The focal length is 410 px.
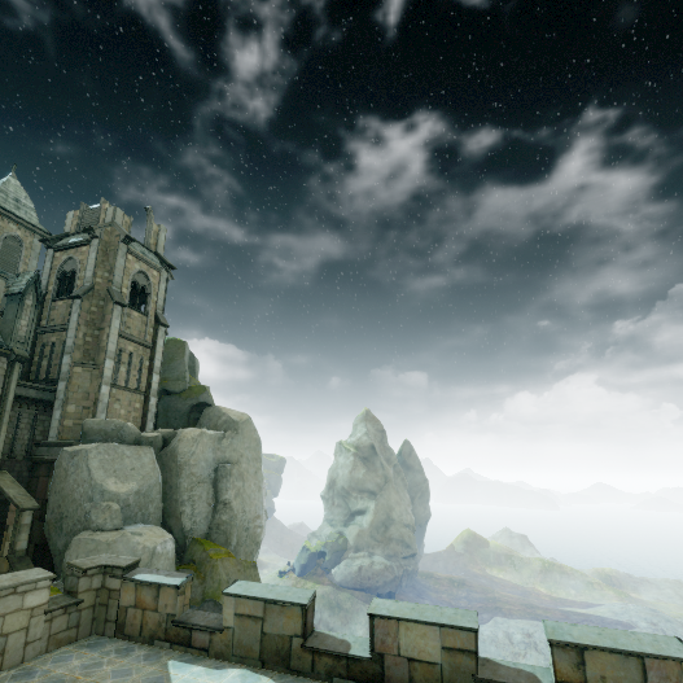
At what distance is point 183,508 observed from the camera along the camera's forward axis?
2366cm

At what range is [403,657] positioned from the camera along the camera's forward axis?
8.48 metres

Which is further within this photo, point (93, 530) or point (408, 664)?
point (93, 530)

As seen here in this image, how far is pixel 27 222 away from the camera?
3690 centimetres

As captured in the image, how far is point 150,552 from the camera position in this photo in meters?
18.2

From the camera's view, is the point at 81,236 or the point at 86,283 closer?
the point at 86,283

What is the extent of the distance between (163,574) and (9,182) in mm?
42417

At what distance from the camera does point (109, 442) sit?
22.6 meters

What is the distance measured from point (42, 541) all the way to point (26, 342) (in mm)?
10973

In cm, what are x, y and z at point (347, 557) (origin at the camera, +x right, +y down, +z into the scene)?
(91, 3266, 6010)

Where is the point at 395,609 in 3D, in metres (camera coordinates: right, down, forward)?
(1.21, 6.05, 8.97)

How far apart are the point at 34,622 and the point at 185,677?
4100mm

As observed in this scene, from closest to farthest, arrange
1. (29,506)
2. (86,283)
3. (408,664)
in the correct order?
(408,664) < (29,506) < (86,283)

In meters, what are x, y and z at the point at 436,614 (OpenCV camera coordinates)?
(2.05, 5.98, 8.74)

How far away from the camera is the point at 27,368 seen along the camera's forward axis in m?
25.7

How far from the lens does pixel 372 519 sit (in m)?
64.8

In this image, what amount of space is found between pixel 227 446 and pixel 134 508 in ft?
25.7

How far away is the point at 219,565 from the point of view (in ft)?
70.6

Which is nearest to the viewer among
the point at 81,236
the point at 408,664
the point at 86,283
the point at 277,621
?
the point at 408,664

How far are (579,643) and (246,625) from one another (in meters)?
7.21

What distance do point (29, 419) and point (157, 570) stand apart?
1733 centimetres

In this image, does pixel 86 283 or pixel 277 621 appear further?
pixel 86 283

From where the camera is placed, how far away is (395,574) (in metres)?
58.0
